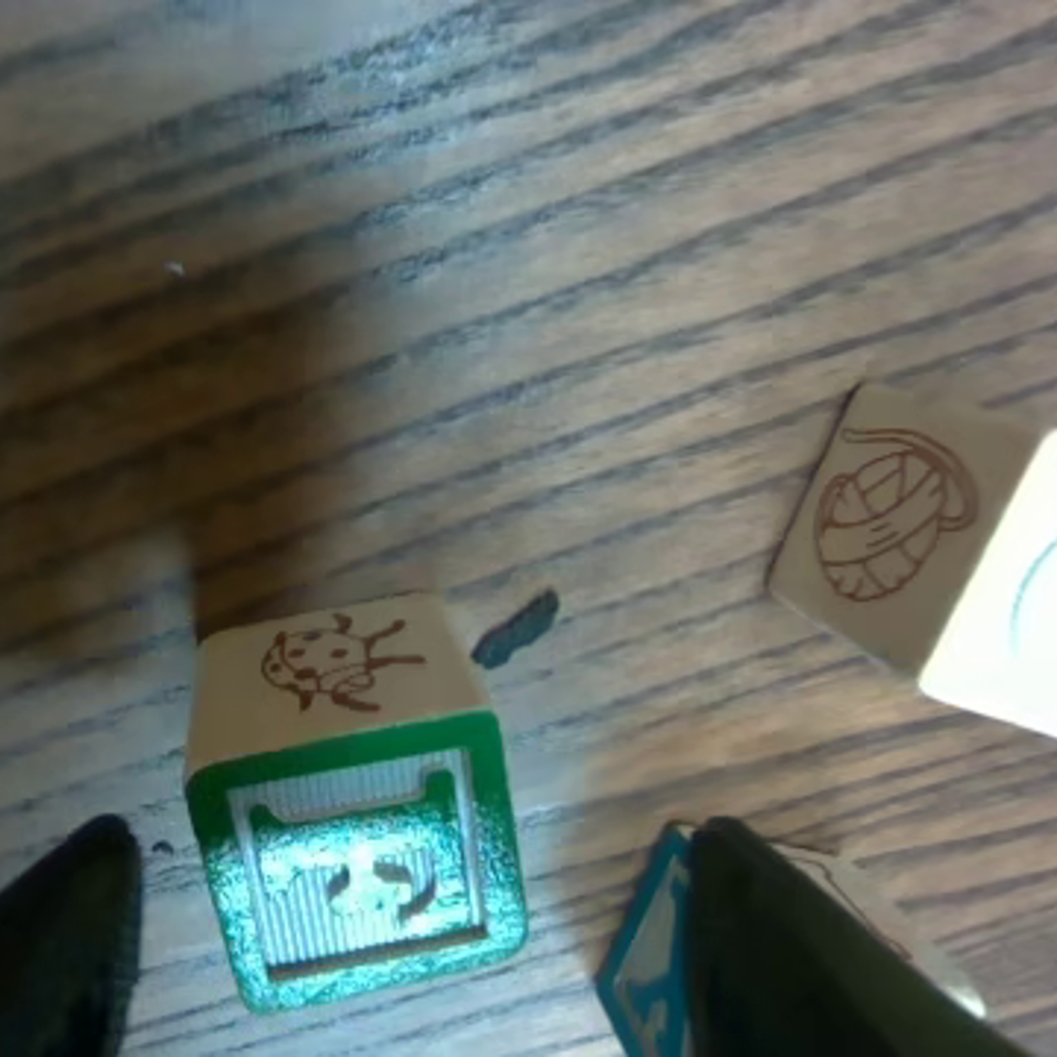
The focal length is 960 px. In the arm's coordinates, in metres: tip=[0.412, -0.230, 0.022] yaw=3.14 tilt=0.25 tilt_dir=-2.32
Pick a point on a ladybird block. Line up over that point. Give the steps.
Ladybird block: pixel (999, 553)
Where the gripper would land: (388, 867)
Gap right in the picture: about 0.060 m
Gap up in the picture: about 0.032 m
Picture right, in the arm's axes = (cos(yaw), sin(yaw)) = (cos(3.14), sin(3.14)) = (-1.000, 0.002)
Picture up, in the arm's axes = (-sin(yaw), cos(yaw)) = (-0.002, -1.000)
Move = gap right * picture right + gap up * picture up = 0.060 * (-1.000, 0.002) + 0.032 * (-0.002, -1.000) = (-0.060, -0.032) m
Target = tip + move = (0.412, -0.230) + (-0.060, -0.032) = (0.352, -0.262) m
Distance to move = sqrt((-0.060)^2 + (-0.032)^2) = 0.068 m
Lined up before moving (within 0.02 m)? 0.068 >= 0.02, so no
